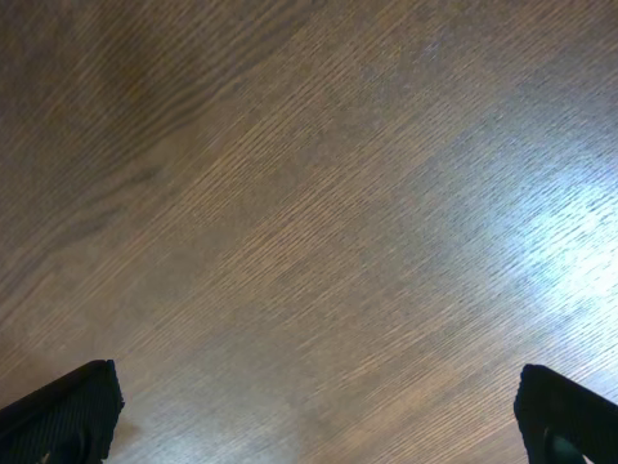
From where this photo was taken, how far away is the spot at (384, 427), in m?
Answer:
Roughly 0.300 metres.
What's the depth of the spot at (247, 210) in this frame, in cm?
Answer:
Roughly 25.7 centimetres.
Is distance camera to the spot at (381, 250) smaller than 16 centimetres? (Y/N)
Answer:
N.
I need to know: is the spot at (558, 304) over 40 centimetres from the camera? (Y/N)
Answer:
N.
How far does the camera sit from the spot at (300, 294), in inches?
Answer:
Roughly 10.7 inches.
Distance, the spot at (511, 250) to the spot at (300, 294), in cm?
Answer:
Roughly 13.4 centimetres.
